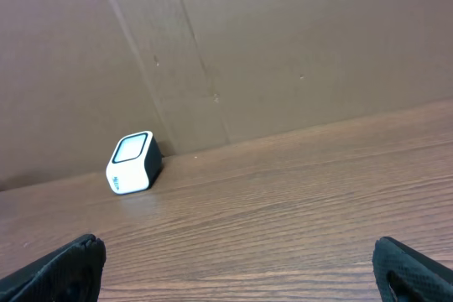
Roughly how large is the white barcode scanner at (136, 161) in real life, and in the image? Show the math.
Physical size ≈ 11.8 cm
Edge pixels: (106, 169), (161, 156)
Size in the image = √((161 − 106)² + (169 − 156)²) = 57 px
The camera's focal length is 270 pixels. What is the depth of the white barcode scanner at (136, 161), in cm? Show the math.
Distance = focal length × physical size / size in the image = 270 × 11.8 / 57 = 55.9 cm
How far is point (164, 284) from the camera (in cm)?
33.0
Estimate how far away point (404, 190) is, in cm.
35.8
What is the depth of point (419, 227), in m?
0.299
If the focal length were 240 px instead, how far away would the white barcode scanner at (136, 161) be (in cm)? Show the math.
Distance = focal length × physical size / size in the image = 240 × 11.8 / 57 = 49.7 cm
